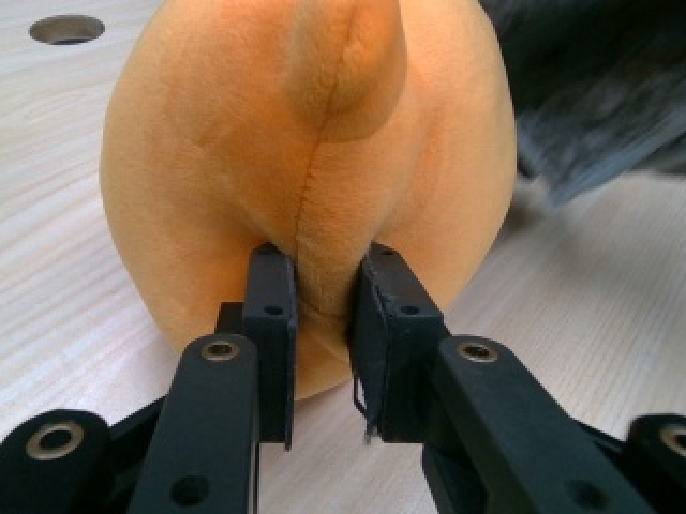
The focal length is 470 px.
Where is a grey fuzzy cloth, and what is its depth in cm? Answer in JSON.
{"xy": [620, 65], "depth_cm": 13.7}
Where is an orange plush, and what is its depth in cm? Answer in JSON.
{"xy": [309, 127], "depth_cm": 7.6}
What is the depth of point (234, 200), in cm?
8.7
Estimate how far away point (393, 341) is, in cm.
7.3
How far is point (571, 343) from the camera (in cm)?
18.4
